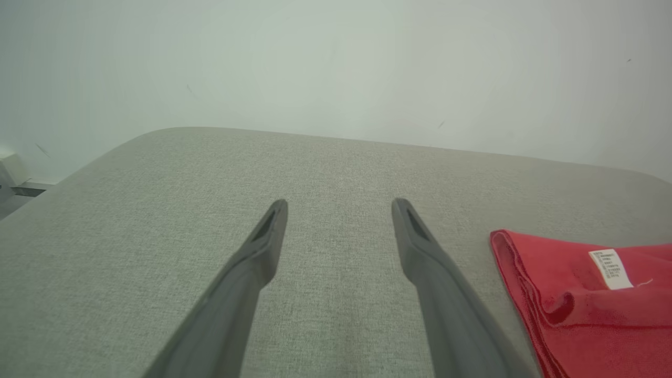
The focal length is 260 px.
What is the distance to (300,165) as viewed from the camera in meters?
0.33

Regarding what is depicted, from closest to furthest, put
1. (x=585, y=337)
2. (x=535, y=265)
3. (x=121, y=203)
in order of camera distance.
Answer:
(x=585, y=337)
(x=535, y=265)
(x=121, y=203)

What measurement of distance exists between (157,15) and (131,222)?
0.48 m

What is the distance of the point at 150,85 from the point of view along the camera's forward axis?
0.55 metres

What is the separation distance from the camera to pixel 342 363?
156 mm

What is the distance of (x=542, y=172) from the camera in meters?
0.39

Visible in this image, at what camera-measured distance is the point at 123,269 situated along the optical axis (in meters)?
0.19

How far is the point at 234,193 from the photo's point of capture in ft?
0.89

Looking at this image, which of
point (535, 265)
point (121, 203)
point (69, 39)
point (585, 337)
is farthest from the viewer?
point (69, 39)

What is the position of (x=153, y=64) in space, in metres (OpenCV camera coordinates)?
(-0.389, -0.288, 0.526)

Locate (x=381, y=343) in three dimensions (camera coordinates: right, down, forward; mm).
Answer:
(30, 95, 167)

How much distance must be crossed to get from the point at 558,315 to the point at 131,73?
788 mm

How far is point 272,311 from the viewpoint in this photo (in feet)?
0.58

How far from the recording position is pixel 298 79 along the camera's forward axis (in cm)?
55.2

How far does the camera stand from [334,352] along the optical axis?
160mm

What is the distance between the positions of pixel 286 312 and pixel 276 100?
20.10 inches

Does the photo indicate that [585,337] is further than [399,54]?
No

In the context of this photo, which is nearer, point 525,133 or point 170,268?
point 170,268

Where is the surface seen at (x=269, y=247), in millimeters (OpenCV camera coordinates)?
(-21, 15, 81)

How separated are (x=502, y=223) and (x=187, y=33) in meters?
0.64

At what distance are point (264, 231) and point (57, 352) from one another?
0.18m

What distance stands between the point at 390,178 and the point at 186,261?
0.776 feet

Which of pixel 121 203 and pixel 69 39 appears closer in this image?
pixel 121 203
